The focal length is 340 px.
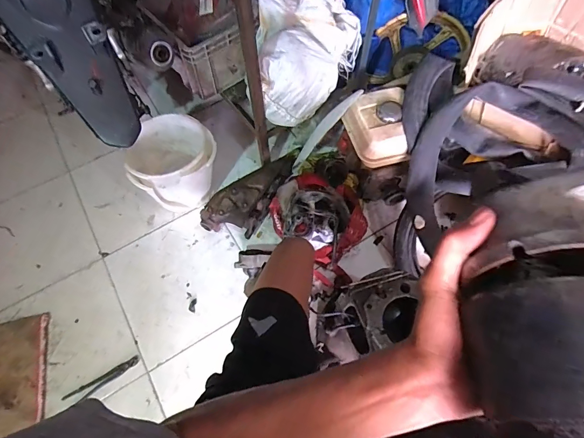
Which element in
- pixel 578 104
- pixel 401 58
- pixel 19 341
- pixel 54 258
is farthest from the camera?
pixel 401 58

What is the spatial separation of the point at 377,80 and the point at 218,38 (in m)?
0.604

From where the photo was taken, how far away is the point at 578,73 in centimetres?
85.4

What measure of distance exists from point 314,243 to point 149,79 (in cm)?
91.7

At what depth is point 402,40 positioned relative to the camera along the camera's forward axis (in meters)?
1.210

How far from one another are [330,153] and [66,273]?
3.099ft

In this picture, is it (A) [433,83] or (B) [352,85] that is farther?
(B) [352,85]

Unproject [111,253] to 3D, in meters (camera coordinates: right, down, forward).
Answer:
(-0.592, 0.114, 1.066)

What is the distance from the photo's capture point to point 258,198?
1.064 meters

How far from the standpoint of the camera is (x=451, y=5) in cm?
115.7

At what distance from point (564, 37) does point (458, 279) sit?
0.992 metres

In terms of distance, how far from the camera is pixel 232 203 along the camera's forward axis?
104.7cm

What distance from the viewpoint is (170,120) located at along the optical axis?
1017 mm

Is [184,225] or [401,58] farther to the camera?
[401,58]

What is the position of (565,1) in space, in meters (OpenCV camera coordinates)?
(0.610, -0.488, 0.802)

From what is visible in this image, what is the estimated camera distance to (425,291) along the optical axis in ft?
0.786

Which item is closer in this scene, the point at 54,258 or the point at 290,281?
the point at 290,281

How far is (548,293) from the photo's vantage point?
18.8cm

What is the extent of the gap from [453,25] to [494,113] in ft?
1.418

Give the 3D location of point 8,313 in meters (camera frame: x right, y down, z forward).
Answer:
(-0.852, 0.284, 0.956)

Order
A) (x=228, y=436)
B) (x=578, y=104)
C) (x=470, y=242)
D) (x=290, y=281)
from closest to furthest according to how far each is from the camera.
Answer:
1. (x=470, y=242)
2. (x=228, y=436)
3. (x=290, y=281)
4. (x=578, y=104)

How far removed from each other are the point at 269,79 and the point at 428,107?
0.425 meters

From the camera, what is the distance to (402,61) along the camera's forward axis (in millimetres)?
1234
